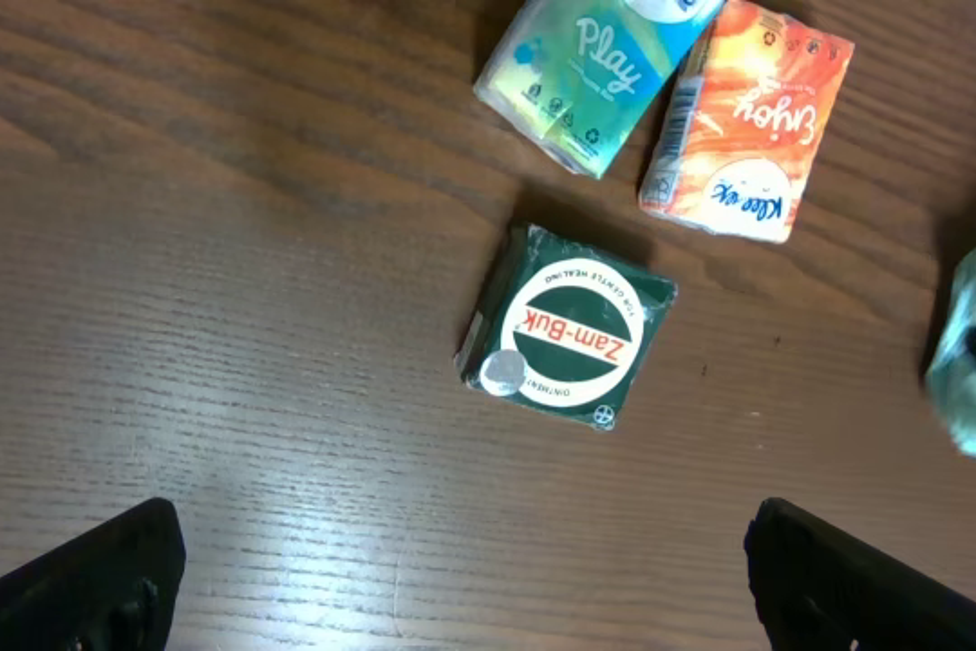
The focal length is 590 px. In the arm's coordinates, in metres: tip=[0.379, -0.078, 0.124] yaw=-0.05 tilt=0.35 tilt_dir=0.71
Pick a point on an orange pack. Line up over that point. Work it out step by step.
Orange pack: at (763, 75)
Going straight down, the gripper lands at: (367, 341)
Gap right in the image ≈ 0.132 m
Gap up in the image ≈ 0.097 m
Image right, in the arm's axes = (cos(yaw), sin(yaw)) = (cos(-0.05), sin(-0.05)) = (0.999, -0.050)
Image up, in the arm's axes = (-sin(yaw), cos(yaw)) = (0.050, 0.999)
Move = gap right × image right + gap up × image up = 0.132 × (0.999, -0.050) + 0.097 × (0.050, 0.999) = (0.137, 0.090) m
Target = tip + move = (0.379, -0.078) + (0.137, 0.090) = (0.516, 0.012) m
Length of the move = √(0.137² + 0.090²) = 0.164 m
Lined up before moving (within 0.02 m)? 0.164 ≥ 0.02, so no
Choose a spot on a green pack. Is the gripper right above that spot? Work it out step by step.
Green pack: at (573, 306)
Going straight down, the gripper lands at: (367, 341)
Gap right in the image ≈ 0.068 m
Gap up in the image ≈ 0.016 m
Image right, in the arm's axes = (cos(yaw), sin(yaw)) = (cos(-0.05), sin(-0.05)) = (0.999, -0.050)
Image up, in the arm's axes = (-sin(yaw), cos(yaw)) = (0.050, 0.999)
Move = gap right × image right + gap up × image up = 0.068 × (0.999, -0.050) + 0.016 × (0.050, 0.999) = (0.069, 0.013) m
Target = tip + move = (0.379, -0.078) + (0.069, 0.013) = (0.448, -0.065) m
Length of the move = √(0.069² + 0.013²) = 0.070 m
Lined up (within 0.02 m)? 0.070 ≥ 0.02, so no
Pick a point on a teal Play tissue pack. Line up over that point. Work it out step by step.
Teal Play tissue pack: at (590, 53)
Going straight down, the gripper lands at: (367, 341)
Gap right in the image ≈ 0.066 m
Gap up in the image ≈ 0.098 m
Image right, in the arm's axes = (cos(yaw), sin(yaw)) = (cos(-0.05), sin(-0.05)) = (0.999, -0.050)
Image up, in the arm's axes = (-sin(yaw), cos(yaw)) = (0.050, 0.999)
Move = gap right × image right + gap up × image up = 0.066 × (0.999, -0.050) + 0.098 × (0.050, 0.999) = (0.071, 0.095) m
Target = tip + move = (0.379, -0.078) + (0.071, 0.095) = (0.450, 0.017) m
Length of the move = √(0.071² + 0.095²) = 0.119 m
Lined up before moving (within 0.02 m)? 0.119 ≥ 0.02, so no
